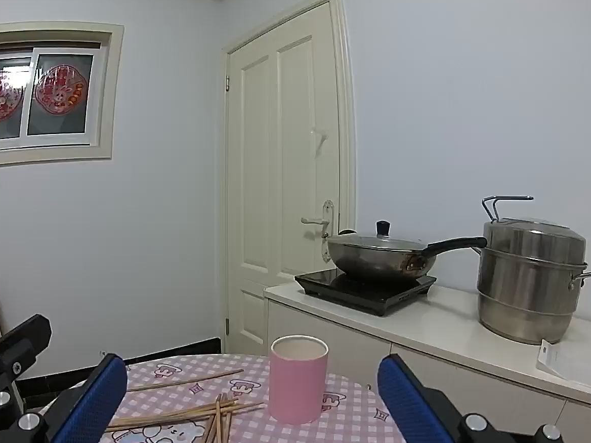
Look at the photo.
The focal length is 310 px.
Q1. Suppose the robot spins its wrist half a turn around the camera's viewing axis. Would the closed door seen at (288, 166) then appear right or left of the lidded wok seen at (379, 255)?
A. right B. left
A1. A

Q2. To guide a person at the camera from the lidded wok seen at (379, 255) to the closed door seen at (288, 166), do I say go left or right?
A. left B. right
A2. A

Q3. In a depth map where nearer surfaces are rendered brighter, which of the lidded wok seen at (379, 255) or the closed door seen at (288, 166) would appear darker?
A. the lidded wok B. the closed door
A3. B

